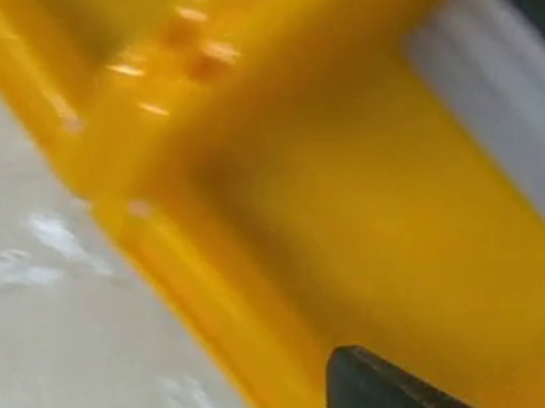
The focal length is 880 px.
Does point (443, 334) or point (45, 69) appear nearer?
point (45, 69)

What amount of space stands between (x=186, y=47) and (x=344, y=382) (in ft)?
0.284

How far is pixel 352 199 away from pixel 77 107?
0.280 feet

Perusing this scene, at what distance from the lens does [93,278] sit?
0.280 metres

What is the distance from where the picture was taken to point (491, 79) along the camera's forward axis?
255 mm

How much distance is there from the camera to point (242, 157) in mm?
269

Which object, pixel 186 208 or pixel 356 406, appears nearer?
pixel 356 406

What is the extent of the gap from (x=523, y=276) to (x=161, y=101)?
4.81 inches

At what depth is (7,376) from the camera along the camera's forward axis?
285 mm

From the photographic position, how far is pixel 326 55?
0.239m

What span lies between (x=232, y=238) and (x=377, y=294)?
0.046 metres

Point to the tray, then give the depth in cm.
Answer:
(260, 179), 27.0 cm

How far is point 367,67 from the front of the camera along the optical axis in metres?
0.264

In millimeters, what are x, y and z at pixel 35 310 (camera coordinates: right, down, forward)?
(-79, 36, 283)

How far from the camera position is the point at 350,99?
0.266 meters

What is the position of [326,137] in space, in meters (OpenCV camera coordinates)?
(0.014, -0.019, 0.267)

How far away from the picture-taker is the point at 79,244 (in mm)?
280
